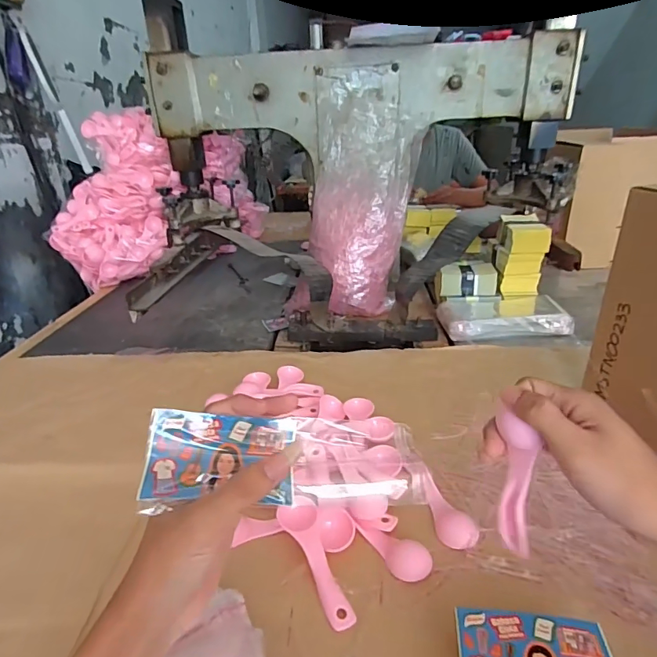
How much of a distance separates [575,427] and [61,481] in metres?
0.512

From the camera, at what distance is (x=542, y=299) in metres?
0.761

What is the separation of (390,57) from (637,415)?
2.177ft

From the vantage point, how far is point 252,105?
806 mm

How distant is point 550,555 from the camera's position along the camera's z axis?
360 mm

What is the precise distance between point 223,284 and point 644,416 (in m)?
0.782

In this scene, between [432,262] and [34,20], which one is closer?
[432,262]

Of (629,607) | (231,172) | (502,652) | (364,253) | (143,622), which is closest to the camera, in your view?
(143,622)

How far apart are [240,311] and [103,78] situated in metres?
1.394

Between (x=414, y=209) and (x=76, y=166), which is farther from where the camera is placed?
(x=76, y=166)

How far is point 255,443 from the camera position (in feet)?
0.969

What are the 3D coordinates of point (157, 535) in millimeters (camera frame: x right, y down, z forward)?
(-99, 120, 256)

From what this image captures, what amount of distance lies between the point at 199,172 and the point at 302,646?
0.846 meters

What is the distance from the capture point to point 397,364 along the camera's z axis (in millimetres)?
648

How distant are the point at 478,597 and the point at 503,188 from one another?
2.540ft

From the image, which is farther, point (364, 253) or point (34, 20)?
point (34, 20)

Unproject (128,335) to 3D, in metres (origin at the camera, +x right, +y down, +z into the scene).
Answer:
(-0.345, 0.013, 0.764)

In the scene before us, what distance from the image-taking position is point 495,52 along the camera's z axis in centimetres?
74.8

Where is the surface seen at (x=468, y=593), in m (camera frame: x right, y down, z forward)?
(0.108, 0.205, 0.341)

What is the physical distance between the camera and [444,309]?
2.416 feet

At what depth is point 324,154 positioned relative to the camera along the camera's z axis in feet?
2.633

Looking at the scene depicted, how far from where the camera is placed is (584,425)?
270mm

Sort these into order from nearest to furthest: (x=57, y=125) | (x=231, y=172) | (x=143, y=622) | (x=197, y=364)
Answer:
(x=143, y=622) → (x=197, y=364) → (x=231, y=172) → (x=57, y=125)
